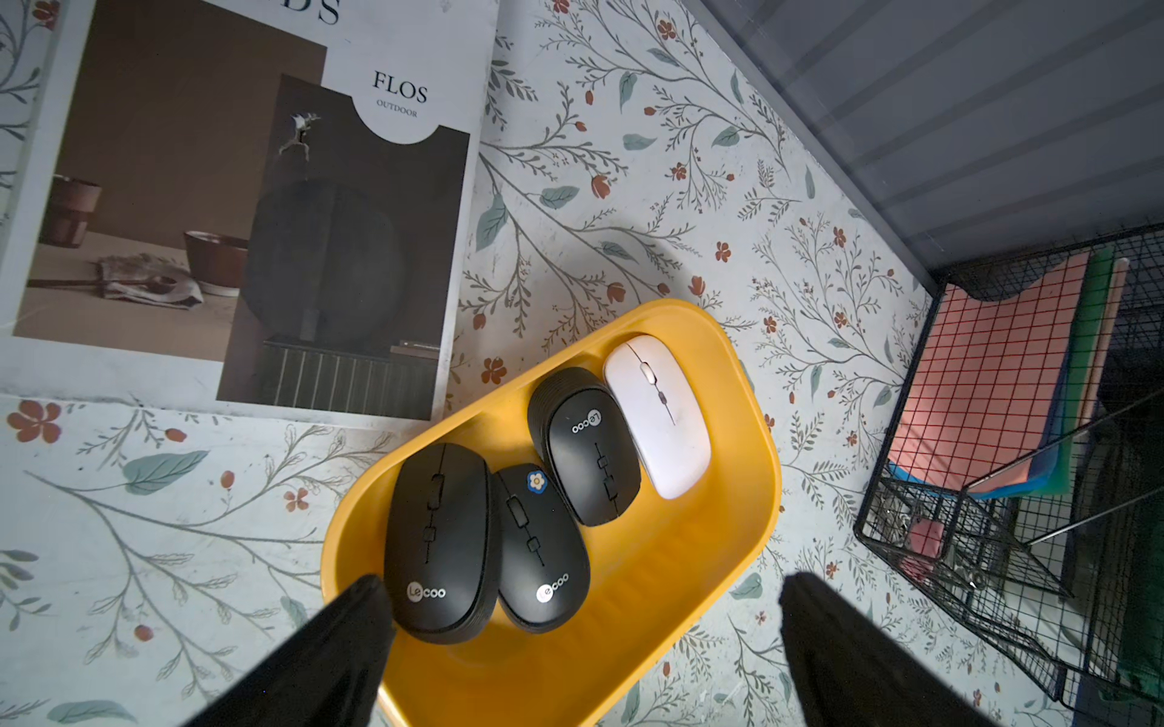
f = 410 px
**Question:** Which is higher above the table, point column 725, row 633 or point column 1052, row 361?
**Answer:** point column 1052, row 361

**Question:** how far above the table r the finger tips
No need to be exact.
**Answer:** 178 mm

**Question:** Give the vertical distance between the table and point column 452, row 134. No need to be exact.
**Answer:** 44 mm

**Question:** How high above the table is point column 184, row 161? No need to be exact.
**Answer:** 39 mm

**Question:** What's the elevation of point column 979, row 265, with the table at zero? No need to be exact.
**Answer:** 31 mm

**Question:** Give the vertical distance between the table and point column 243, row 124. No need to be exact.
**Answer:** 40 mm

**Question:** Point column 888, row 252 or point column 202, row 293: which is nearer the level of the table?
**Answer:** point column 888, row 252

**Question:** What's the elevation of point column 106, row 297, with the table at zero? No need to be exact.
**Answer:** 39 mm

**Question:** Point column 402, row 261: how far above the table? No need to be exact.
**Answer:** 42 mm

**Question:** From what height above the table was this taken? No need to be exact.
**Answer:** 269 mm

